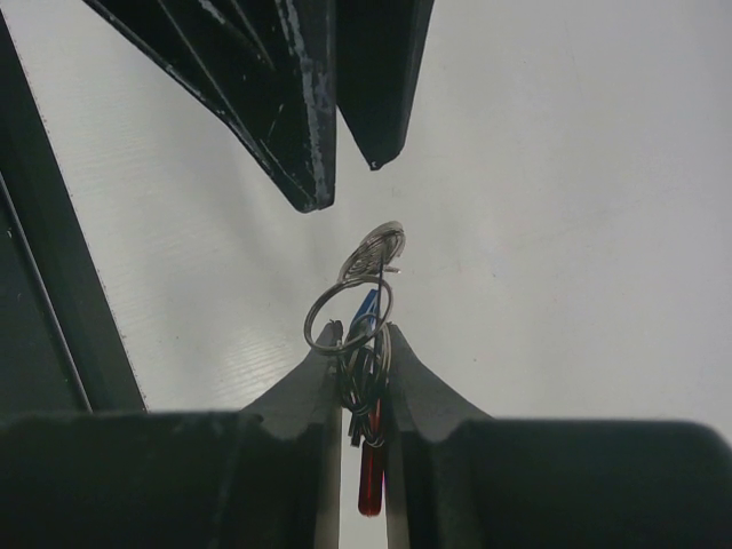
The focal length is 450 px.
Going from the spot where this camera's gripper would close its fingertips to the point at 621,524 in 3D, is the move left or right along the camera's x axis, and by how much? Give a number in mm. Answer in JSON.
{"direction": "right", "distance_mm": 18}

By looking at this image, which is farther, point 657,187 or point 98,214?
point 657,187

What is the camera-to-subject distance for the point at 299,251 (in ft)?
1.127

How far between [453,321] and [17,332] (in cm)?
31.8

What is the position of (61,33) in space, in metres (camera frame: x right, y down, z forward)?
(-0.201, -0.162, 0.290)

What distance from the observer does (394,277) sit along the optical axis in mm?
369

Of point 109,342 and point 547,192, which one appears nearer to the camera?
point 109,342

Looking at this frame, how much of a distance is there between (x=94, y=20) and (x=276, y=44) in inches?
11.79

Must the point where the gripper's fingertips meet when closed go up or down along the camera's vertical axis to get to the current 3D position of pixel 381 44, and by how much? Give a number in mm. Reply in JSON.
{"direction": "up", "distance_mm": 78}

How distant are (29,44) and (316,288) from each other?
0.246m

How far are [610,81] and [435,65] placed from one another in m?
0.192

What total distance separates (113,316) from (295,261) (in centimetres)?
13.1

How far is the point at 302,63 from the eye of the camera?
8.2 cm

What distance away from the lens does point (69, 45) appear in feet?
0.956

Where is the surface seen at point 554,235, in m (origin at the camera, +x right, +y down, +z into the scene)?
(0.176, -0.043, 0.419)

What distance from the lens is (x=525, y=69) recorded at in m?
0.404

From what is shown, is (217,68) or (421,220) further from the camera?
(421,220)

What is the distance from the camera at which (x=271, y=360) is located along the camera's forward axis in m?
0.339

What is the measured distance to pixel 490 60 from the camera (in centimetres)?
39.2

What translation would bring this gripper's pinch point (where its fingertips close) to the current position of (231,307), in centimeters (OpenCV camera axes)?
(-9.9, 0.2, 18.0)

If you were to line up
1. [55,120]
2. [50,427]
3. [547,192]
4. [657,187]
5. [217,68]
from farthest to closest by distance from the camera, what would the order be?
[657,187] → [547,192] → [55,120] → [217,68] → [50,427]

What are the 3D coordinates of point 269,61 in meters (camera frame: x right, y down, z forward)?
(-0.019, -0.043, 0.087)

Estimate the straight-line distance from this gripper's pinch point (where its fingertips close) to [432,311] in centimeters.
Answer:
23.9

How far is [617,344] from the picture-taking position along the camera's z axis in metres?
0.448

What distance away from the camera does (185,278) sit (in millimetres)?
318

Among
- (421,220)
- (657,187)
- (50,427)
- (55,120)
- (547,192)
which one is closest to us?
(50,427)

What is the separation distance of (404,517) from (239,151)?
1.016ft
